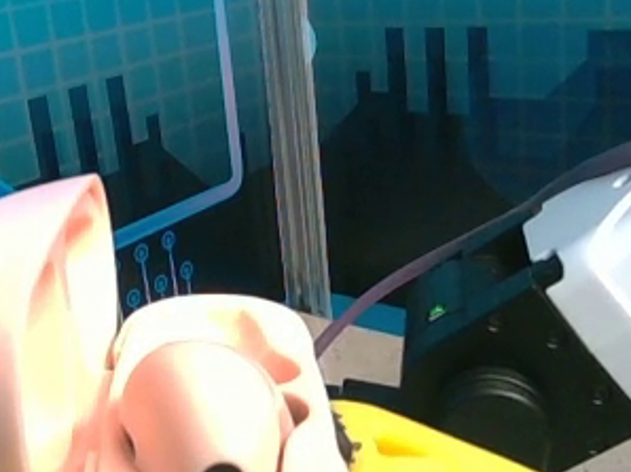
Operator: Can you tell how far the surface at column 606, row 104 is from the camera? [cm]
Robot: I'd say 73.2 cm.
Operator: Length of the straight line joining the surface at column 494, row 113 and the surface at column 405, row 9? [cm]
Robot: That's roughly 13.1 cm.
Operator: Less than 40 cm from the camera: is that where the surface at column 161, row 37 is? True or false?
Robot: false
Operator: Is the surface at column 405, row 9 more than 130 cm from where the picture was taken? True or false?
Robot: false
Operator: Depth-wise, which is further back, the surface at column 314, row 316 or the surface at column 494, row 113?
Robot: The surface at column 314, row 316, it's more distant.
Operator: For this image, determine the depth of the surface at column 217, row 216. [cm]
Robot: Roughly 85.6 cm from the viewpoint.
